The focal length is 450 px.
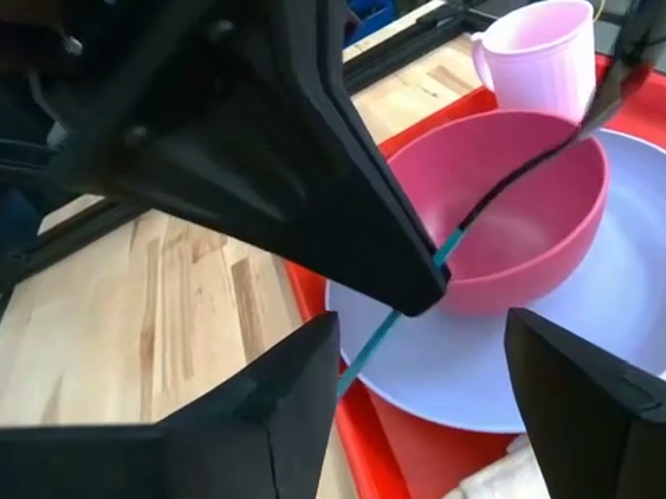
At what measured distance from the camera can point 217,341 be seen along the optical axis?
1.324 feet

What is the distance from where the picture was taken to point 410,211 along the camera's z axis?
101 millimetres

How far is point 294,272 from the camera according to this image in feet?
1.261

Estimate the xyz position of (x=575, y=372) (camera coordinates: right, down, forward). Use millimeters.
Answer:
(39, 20, 69)

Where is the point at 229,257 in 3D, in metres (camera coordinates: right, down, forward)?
(-0.107, 0.008, 0.487)

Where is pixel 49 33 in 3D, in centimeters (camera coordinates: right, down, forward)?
(-4.3, -3.3, 7.2)

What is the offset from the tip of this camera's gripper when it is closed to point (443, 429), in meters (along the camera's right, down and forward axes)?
(0.043, 0.086, 0.150)

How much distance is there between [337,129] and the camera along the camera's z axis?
0.088m

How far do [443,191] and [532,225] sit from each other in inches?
2.61

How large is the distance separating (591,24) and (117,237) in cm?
59.9

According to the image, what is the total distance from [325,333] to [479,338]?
0.706 ft

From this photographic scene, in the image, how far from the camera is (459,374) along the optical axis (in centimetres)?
26.8

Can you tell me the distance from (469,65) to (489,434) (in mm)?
462

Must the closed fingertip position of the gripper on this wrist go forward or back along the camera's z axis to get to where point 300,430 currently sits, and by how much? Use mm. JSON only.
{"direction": "back", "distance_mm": 36}

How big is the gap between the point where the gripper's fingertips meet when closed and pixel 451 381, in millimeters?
177

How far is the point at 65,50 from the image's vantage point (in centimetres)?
7.3

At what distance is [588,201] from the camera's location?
0.240 metres

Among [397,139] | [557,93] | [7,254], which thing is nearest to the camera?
[557,93]

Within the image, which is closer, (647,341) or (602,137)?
(647,341)

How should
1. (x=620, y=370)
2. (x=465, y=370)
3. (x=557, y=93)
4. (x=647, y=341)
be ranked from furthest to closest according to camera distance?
(x=557, y=93), (x=465, y=370), (x=647, y=341), (x=620, y=370)

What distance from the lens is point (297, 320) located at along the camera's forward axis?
37.5 centimetres

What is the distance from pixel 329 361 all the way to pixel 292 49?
0.058m

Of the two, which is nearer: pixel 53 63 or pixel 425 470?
pixel 53 63

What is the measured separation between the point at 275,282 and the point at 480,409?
0.236 metres

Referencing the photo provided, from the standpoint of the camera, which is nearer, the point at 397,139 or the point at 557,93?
the point at 557,93

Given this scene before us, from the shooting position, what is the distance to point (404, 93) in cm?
57.2

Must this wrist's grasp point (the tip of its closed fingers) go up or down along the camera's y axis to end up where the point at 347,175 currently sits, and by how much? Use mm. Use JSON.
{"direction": "up", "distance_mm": 34}
